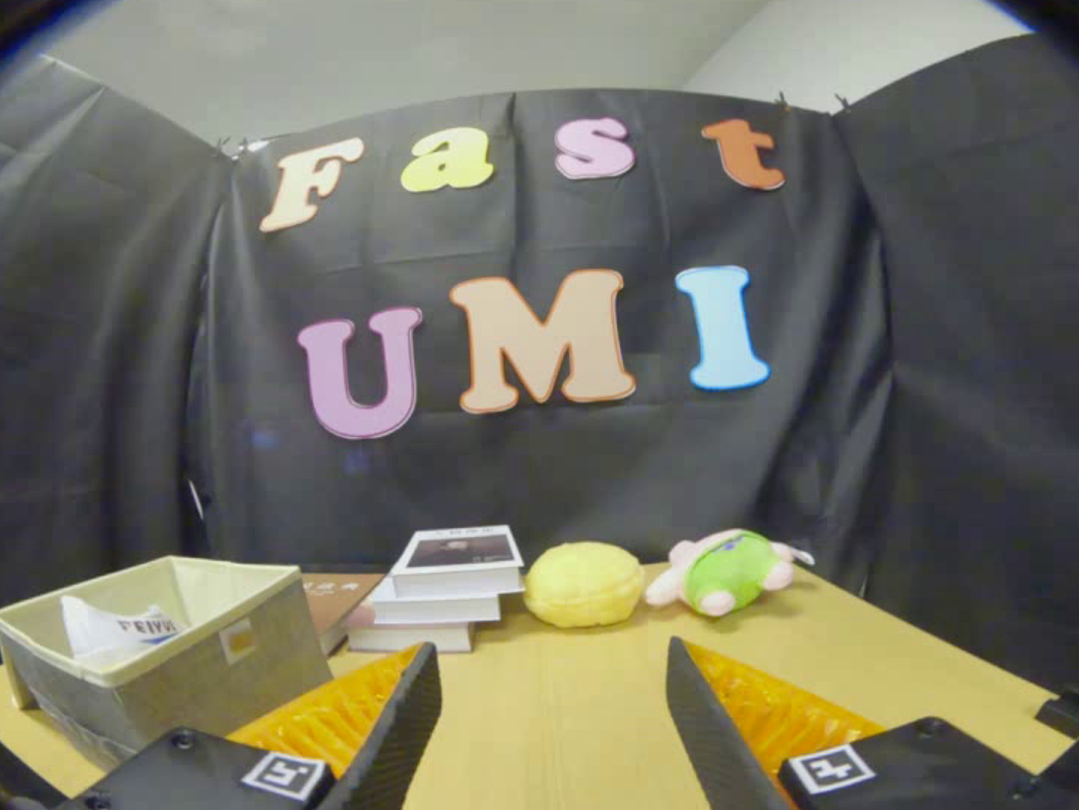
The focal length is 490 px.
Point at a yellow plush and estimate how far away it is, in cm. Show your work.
Location: (583, 579)
Edge pixels: (525, 584), (644, 584)
Size in pixels = 644 − 525 = 119 px
True size ≈ 16.2 cm
Depth = focal length × true size ÷ size in pixels = 490 × 16.2 ÷ 119 = 66.7 cm
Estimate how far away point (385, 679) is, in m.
0.12
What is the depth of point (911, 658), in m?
0.41
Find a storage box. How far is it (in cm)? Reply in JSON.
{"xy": [237, 664], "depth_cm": 28.7}
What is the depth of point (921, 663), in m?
0.39
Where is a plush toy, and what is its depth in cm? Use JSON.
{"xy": [728, 567], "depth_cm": 60.9}
